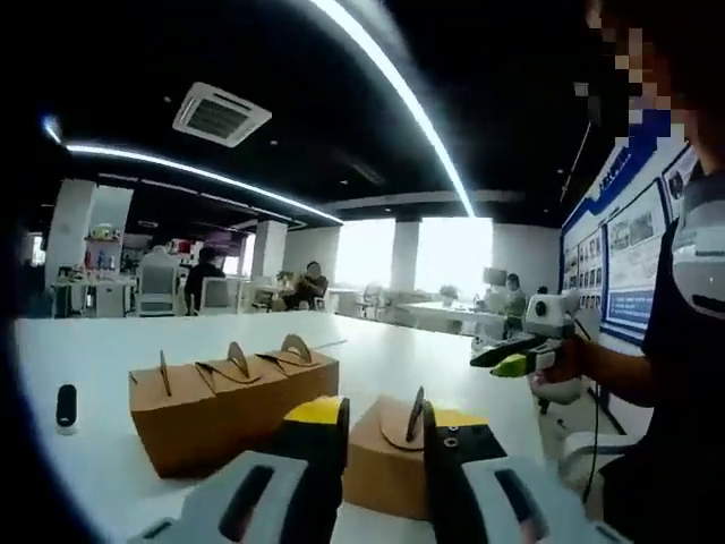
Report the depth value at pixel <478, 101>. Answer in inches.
61.3 inches
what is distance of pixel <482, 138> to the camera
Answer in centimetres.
215.4 centimetres
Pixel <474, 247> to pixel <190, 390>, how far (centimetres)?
479.8 centimetres
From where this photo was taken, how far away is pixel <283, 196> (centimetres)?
409.4 centimetres
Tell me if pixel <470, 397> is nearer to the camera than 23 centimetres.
no
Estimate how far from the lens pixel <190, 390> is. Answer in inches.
6.4 inches
